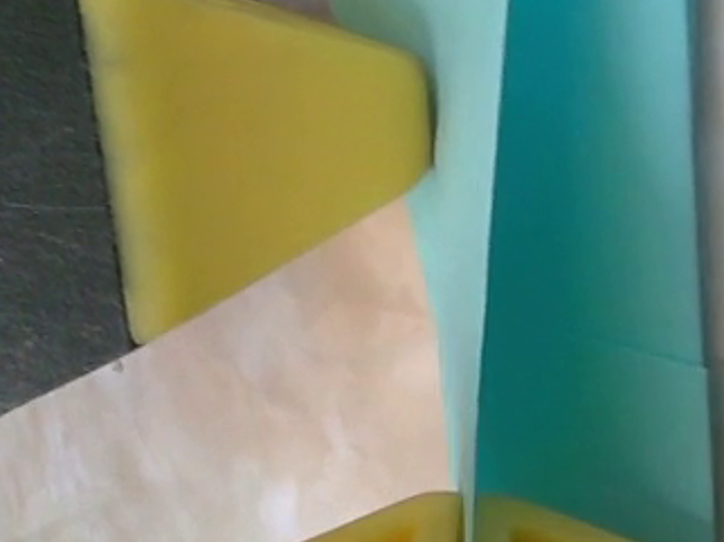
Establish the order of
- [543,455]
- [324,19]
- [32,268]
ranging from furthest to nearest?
[324,19] → [543,455] → [32,268]

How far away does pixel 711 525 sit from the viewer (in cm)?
8.1

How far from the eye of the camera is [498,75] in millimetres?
89

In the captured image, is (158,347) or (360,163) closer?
(360,163)

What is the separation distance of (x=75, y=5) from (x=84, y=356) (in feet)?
0.10

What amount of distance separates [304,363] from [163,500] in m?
0.06

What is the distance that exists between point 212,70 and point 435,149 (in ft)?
0.11

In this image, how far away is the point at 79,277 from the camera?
7.6 cm

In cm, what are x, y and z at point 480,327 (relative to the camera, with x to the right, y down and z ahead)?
(1.3, 0.6, 9.8)

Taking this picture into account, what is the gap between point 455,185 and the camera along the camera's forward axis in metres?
0.10

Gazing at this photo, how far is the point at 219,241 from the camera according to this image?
0.263 feet

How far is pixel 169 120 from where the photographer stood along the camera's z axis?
74mm

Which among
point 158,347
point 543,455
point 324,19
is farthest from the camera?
point 158,347

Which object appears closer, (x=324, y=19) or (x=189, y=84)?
(x=189, y=84)

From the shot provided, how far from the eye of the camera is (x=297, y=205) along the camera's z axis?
0.281ft

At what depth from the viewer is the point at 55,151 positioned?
7.2 centimetres

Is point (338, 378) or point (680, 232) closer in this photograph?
point (680, 232)

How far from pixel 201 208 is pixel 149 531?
12.7cm

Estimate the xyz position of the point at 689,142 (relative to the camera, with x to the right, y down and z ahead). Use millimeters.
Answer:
(30, -12, 78)

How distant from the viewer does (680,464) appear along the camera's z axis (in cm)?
8.2

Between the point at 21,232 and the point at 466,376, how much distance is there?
0.05 meters

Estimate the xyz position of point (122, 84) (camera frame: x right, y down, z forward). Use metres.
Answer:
(-0.019, -0.015, 0.072)

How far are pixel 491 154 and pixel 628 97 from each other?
16mm
